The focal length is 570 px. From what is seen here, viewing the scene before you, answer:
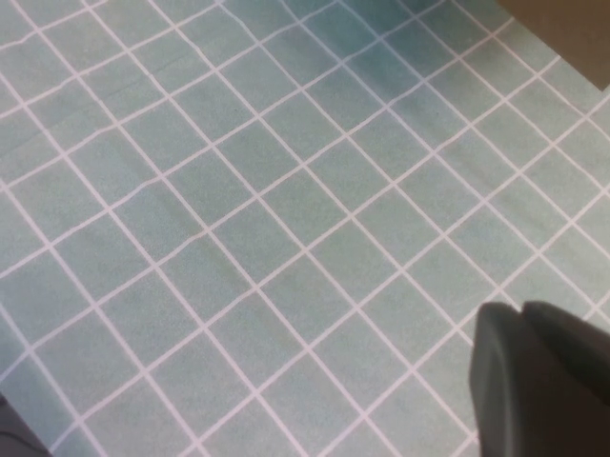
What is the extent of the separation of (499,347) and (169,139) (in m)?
0.314

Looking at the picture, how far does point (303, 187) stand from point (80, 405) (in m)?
0.181

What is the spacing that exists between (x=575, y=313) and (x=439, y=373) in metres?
0.098

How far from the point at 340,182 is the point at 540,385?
30.2cm

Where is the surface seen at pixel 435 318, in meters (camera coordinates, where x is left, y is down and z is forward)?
(-0.082, 0.050, 0.344)

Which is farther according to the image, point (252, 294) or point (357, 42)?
point (357, 42)

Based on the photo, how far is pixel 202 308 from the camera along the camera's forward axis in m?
0.329

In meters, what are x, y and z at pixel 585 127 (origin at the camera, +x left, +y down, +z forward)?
(-0.208, -0.078, 0.420)

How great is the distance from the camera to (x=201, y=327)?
1.065 ft

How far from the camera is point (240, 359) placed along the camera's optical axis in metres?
0.320

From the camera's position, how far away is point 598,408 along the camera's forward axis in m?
0.072

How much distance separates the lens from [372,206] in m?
0.371

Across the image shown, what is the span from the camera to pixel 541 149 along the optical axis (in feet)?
1.334

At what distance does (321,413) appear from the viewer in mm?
314

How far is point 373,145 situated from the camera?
0.391 meters

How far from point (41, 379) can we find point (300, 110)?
23.0cm

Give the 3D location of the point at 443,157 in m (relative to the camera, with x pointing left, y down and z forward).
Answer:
(-0.100, -0.053, 0.394)

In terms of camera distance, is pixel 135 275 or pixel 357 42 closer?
pixel 135 275

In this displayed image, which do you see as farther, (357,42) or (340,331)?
(357,42)

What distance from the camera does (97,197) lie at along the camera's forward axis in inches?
13.80

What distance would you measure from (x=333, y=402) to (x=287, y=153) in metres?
0.161
